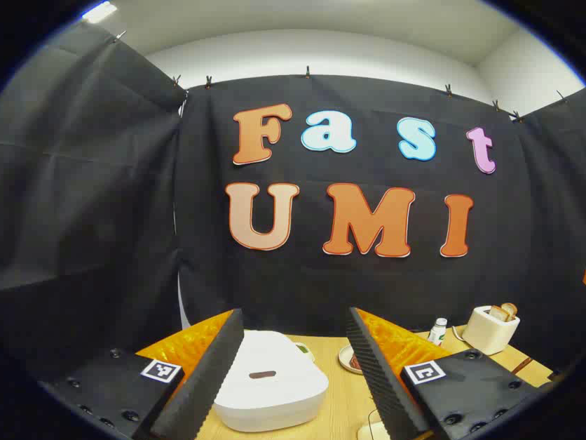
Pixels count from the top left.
Q1. Give me the direct distance from the spot at 436,165 to the spot at 435,241. Report lengths in meters. A rough figure will do. Return JSON.
A1. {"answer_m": 0.37}

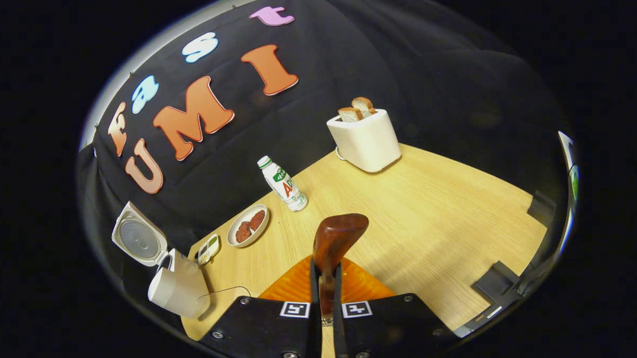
Q2. Give me the direct distance from the spot at 224,266 to the spot at 373,90. Report lengths in meters. A rough figure will do. Return JSON.
A2. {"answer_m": 1.05}

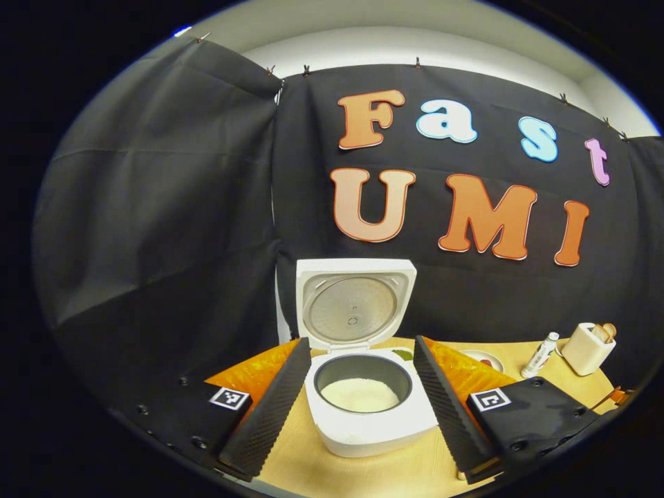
Q3. Give me the direct distance from the spot at 235,163 to the spot at 349,270. Report lengths in meters. A rough figure will do. Return JSON.
A3. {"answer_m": 0.62}

